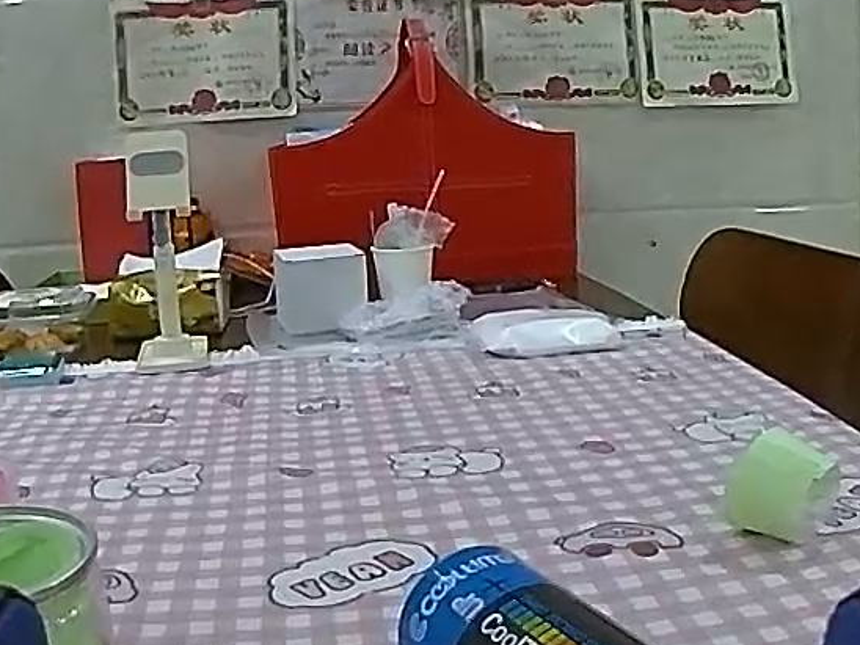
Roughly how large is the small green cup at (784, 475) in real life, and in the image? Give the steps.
True span ≈ 6.0 cm
Opposite edges: (767, 538), (797, 433)
Apparent span = √((797 − 767)² + (538 − 433)²) = 109 px
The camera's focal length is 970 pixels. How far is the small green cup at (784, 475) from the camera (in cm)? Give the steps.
Depth = focal length × true span / apparent span = 970 × 6.0 / 109 = 53.4 cm
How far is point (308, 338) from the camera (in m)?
1.053
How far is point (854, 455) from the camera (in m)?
0.632
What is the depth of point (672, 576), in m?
0.490
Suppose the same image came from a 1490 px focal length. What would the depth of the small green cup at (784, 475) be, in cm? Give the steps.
Depth = focal length × true span / apparent span = 1490 × 6.0 / 109 = 82.0 cm
